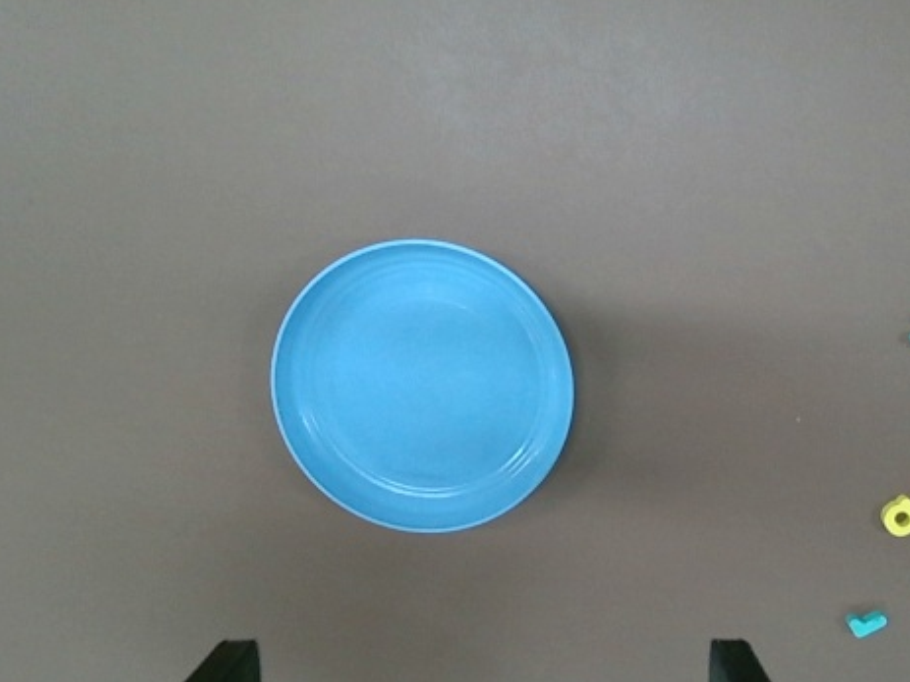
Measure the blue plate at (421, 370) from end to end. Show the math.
True span: about 19.8 cm
Opposite edges: (272, 386), (572, 386)
Apparent span = 572 - 272 = 300 px
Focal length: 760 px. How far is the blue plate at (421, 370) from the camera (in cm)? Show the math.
Distance from the camera = focal length * true span / apparent span = 760 * 19.8 / 300 = 50.2 cm
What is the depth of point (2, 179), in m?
0.495
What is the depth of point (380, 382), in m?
0.516
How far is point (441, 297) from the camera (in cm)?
50.1
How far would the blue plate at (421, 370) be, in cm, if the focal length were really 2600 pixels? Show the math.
Distance from the camera = focal length * true span / apparent span = 2600 * 19.8 / 300 = 171.6 cm
